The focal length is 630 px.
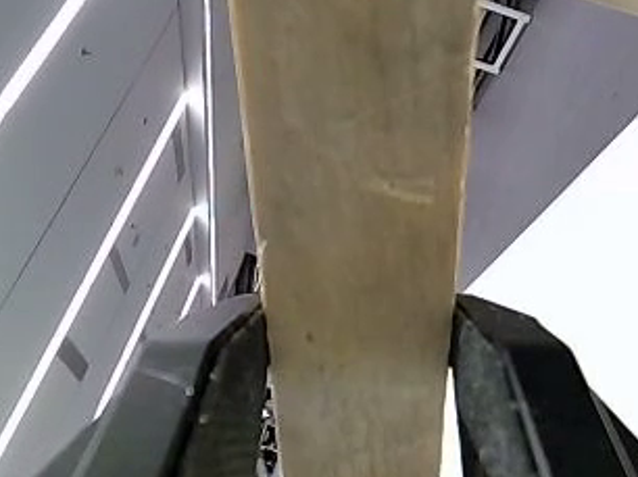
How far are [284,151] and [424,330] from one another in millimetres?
33

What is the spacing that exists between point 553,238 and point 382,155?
0.56 meters

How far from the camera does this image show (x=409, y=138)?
8.0 cm

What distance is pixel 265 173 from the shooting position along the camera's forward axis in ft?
0.27

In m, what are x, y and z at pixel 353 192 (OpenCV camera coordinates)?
(0.005, -0.006, 0.083)

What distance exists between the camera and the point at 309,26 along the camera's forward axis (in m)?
0.07

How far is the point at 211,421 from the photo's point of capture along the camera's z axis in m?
0.07

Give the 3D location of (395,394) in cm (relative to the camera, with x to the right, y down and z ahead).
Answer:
(1.2, 2.5, 9.8)

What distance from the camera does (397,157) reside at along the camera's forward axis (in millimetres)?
81

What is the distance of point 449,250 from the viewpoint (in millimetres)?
86

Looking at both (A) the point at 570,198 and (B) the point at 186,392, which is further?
(A) the point at 570,198

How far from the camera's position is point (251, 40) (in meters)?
0.08

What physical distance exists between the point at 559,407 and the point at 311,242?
0.04 m

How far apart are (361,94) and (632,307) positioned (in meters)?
0.39

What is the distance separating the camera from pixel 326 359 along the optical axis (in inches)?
3.77

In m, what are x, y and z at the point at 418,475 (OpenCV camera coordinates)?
(0.017, 0.042, 0.109)

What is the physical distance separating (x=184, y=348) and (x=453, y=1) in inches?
2.02

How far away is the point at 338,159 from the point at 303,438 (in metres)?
0.05

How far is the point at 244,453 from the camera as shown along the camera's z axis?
8.2cm

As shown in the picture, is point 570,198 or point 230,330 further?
point 570,198
